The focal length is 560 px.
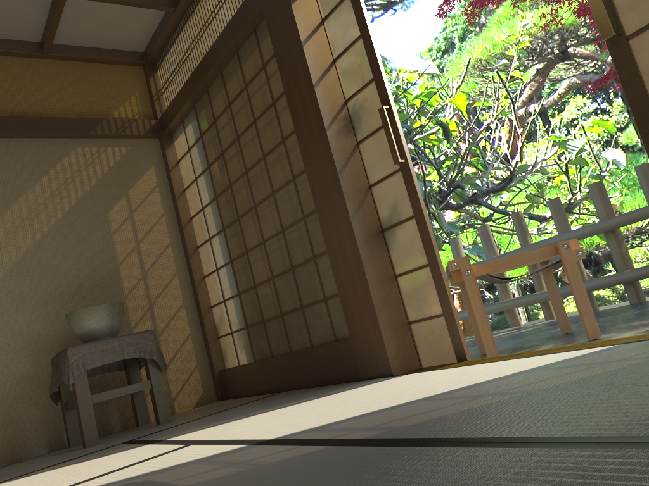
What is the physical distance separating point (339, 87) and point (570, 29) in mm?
6254

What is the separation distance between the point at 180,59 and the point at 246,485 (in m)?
3.90

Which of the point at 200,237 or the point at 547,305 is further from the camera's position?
the point at 547,305

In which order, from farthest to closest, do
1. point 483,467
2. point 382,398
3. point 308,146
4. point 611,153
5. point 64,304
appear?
point 611,153, point 64,304, point 308,146, point 382,398, point 483,467

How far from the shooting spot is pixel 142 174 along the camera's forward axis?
4573mm

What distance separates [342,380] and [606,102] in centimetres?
644

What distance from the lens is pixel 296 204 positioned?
339cm

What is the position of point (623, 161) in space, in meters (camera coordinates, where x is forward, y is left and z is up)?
(7.54, -4.01, 1.09)

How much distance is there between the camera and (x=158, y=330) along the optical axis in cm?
429

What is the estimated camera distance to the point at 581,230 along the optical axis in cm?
467

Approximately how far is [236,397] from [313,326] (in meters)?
1.21

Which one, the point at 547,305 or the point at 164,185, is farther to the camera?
the point at 547,305

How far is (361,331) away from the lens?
2890 millimetres

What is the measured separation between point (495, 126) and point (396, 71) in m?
1.88

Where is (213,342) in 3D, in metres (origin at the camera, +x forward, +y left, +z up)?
(4.43, 0.87, -0.78)

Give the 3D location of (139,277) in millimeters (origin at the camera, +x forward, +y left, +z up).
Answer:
(4324, 1421, -266)

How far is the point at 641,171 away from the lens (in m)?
4.34

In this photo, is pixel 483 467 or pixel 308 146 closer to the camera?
pixel 483 467

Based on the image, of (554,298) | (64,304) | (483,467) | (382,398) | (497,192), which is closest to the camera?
(483,467)

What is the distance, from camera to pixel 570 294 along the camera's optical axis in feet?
15.9

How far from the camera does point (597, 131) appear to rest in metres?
7.72

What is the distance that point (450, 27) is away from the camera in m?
8.81

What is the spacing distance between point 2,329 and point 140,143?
178 centimetres
